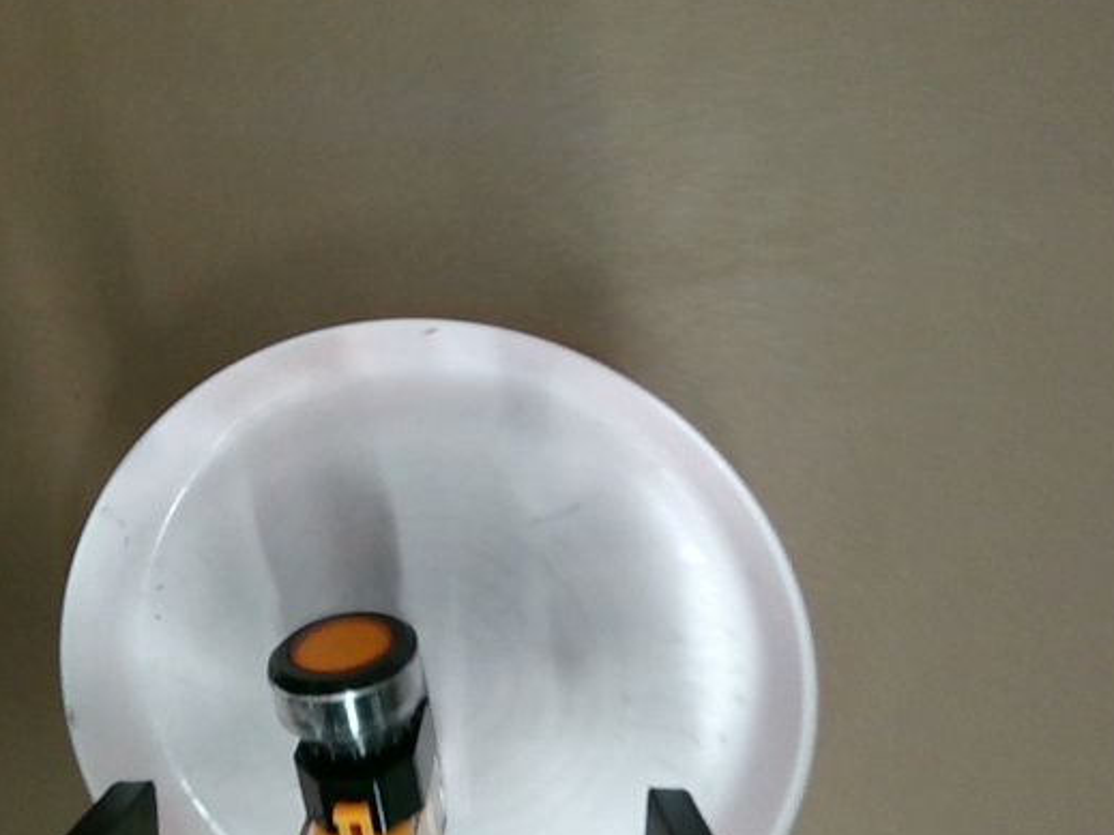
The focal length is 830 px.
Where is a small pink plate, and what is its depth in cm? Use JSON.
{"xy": [599, 599], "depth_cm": 21.2}
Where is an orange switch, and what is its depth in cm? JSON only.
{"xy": [357, 763], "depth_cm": 19.2}
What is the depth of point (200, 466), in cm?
20.9
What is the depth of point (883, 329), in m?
0.192
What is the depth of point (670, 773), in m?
0.219
